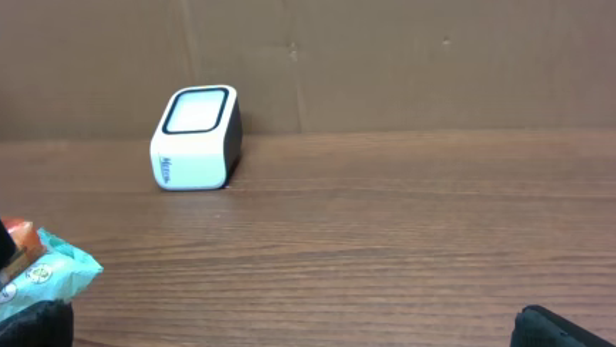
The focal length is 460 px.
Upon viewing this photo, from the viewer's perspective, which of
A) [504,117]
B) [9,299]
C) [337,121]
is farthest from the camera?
[337,121]

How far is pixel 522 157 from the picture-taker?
0.524 m

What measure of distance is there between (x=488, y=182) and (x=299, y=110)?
0.896 feet

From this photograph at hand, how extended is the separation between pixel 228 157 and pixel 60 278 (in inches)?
11.86

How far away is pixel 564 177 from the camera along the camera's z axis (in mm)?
478

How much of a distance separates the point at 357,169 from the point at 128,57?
1.247 feet

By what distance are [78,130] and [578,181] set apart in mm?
712

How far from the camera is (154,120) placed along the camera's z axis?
70.3cm

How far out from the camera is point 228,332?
34.0 cm

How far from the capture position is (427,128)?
2.025 feet

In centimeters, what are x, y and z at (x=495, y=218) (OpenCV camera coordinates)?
(17.1, 4.1, 42.8)

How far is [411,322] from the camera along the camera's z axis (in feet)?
1.084

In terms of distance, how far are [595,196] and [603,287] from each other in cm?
12.9

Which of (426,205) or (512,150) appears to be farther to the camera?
(512,150)

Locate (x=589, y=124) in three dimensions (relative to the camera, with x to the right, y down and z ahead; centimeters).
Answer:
(34.6, -6.1, 57.3)

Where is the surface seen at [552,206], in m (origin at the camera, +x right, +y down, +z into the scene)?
(0.225, 0.031, 0.432)

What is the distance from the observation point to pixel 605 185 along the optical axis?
0.454m

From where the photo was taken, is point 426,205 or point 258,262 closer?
point 258,262

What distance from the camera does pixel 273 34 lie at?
598 millimetres

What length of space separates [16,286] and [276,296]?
19.1 cm

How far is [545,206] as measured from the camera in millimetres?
434

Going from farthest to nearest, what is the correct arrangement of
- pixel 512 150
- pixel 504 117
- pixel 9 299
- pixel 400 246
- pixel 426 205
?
pixel 504 117
pixel 512 150
pixel 426 205
pixel 400 246
pixel 9 299

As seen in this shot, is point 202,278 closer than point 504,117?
Yes
